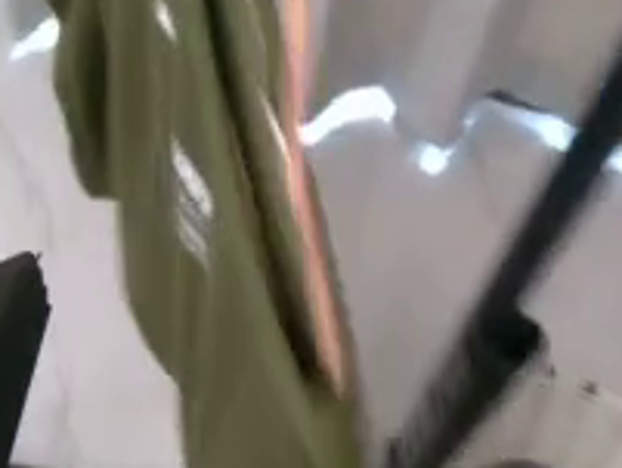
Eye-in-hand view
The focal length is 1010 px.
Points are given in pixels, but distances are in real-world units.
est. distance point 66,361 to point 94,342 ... 4 centimeters
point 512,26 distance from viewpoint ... 125 centimeters
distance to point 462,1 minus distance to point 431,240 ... -18 centimeters
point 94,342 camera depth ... 123 centimeters
